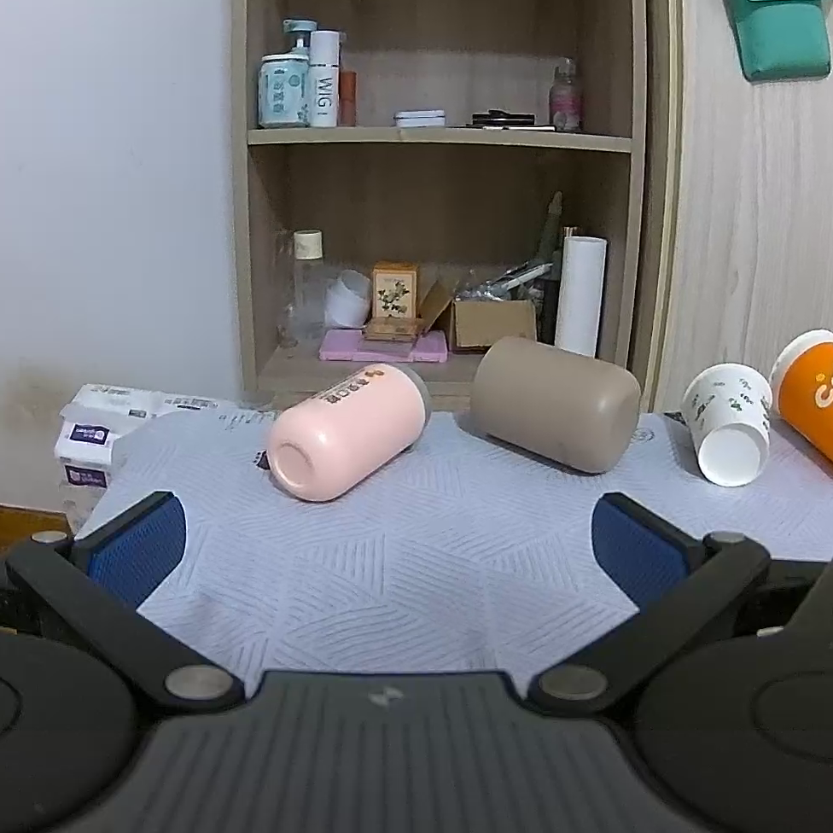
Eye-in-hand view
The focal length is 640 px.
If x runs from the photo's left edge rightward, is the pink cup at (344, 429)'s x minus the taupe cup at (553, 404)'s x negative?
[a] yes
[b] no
a
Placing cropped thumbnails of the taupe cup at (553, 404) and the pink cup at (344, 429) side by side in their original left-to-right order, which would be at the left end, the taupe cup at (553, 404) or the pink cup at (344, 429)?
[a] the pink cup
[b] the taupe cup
a
